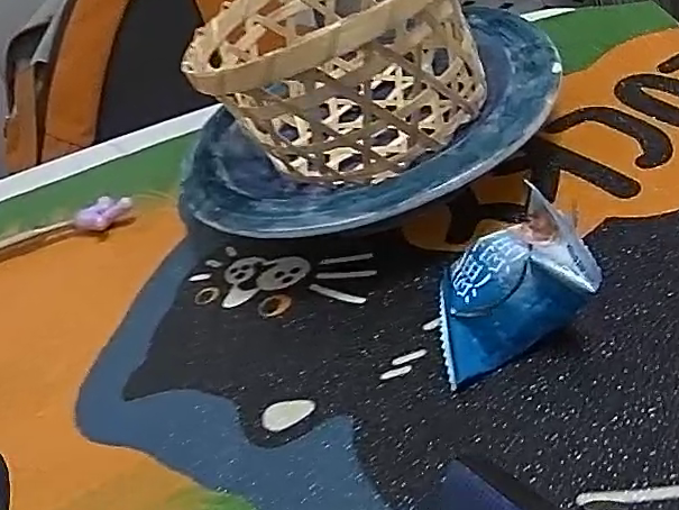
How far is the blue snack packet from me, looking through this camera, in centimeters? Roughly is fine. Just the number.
22
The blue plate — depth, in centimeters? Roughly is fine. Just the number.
33
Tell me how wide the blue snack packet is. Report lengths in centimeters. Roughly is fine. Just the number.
3
